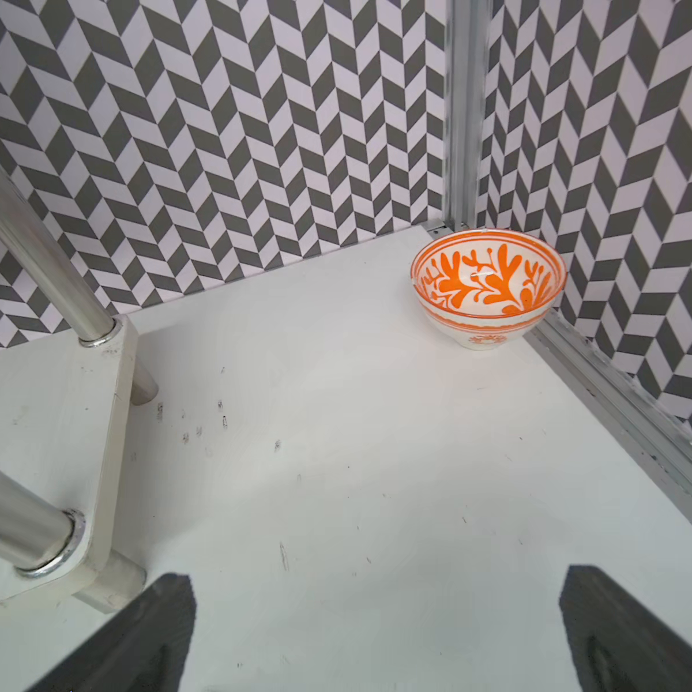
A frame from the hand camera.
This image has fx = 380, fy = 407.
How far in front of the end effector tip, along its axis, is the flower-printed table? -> I can't find the flower-printed table in this picture.
